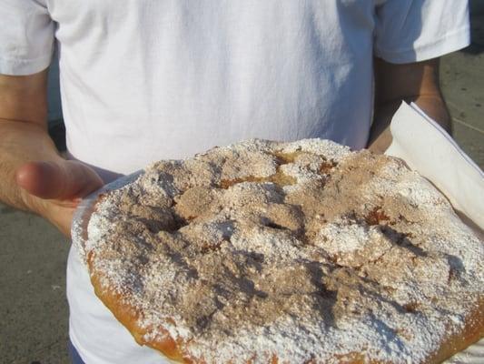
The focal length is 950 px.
Camera-to-sugar-dusted pastry located at (286, 259) range (centimeters)? No need to be exact. Don't use digits.
Sixty-two centimetres
What depth does the camera see the surface at (232, 35) at (centimeters)? No need to be exact. Don't use digits.
Seventy-seven centimetres
At what distance from the camera does the surface at (379, 267) appear (centimeters)? No need to be exact. Don't use digits.
Sixty-one centimetres
Can you estimate how far the sugar-dusted pastry located at (286, 259) is from the surface at (232, 35) (centimeters)? No need to be exact. Don't use digits.
Twenty-three centimetres
